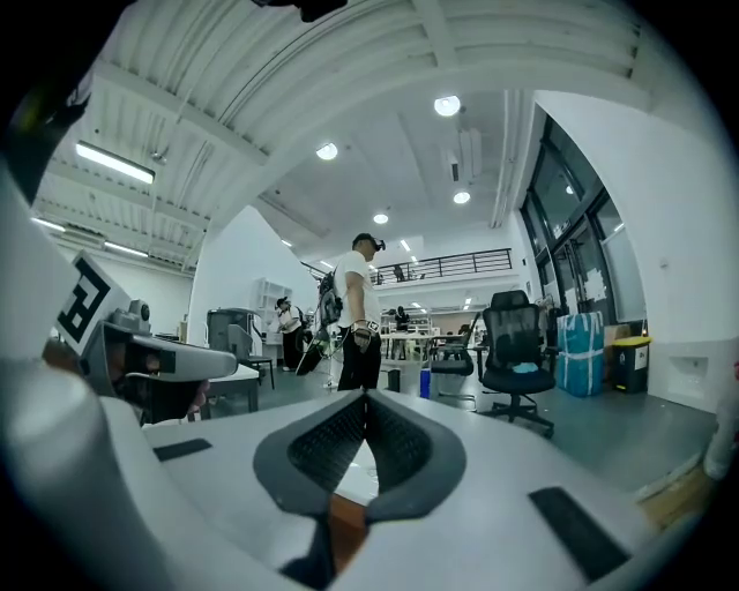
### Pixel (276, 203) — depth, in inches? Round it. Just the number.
218

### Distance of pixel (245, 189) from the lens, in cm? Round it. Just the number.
151

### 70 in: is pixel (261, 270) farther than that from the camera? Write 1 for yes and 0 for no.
1

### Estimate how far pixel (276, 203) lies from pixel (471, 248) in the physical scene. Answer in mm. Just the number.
7310

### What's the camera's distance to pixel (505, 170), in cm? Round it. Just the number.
301

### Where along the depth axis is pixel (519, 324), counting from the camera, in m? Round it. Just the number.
1.21

